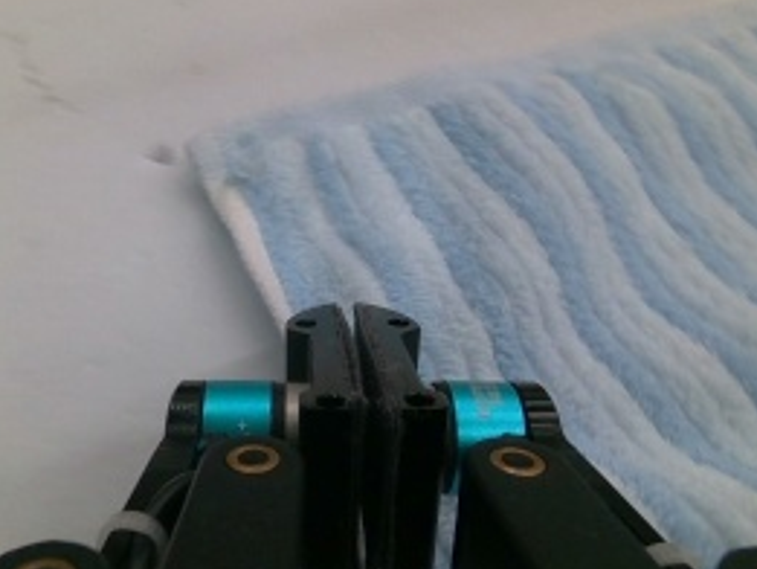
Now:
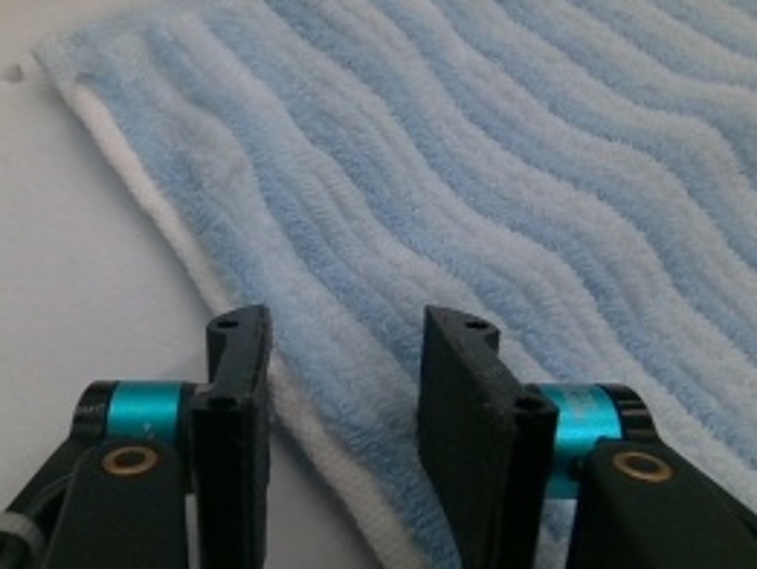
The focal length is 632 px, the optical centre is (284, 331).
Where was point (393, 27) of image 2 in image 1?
[571, 176]
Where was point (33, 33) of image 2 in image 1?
[188, 120]
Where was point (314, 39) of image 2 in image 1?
[485, 176]
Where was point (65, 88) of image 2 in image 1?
[213, 189]
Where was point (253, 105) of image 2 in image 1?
[414, 246]
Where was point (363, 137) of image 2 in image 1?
[532, 306]
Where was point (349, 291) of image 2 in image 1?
hidden
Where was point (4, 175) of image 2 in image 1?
[139, 282]
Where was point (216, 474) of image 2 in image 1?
on the gripper
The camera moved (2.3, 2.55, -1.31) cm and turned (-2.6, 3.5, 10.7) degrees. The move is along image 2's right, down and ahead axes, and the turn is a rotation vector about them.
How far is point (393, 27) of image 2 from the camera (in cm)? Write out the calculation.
Match in image 1: (571, 176)
Lens distortion: small
With the camera's turn undone = (571, 176) rotated by (2.6, -3.5, -10.7) degrees = (494, 103)
Parallax in x = 494 - 393 = 101 px
Pixels from centre = 494 - 284 = 210 px
Depth = (focal length · move right - pixels from centre · move ahead) / parallax = (632 · 2.3 - 210 · (-1.31)) / 101 = (1453.6 - (-275.1)) / 101 = 1728.7 / 101 = 17.1 cm
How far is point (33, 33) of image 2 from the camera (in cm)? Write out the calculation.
Match in image 1: (188, 120)
Lens distortion: small
With the camera's turn undone = (188, 120) rotated by (2.6, -3.5, -10.7) degrees = (105, 111)
Parallax in y = 111 - 33 = 78 px
Pixels from centre = 111 - 331 = -220 px
Depth = (focal length · move down - pixels from centre · move ahead) / parallax = (632 · 2.55 - (-220) · (-1.31)) / 78 = (1611.6 - 288.2) / 78 = 1323.4 / 78 = 17.0 cm
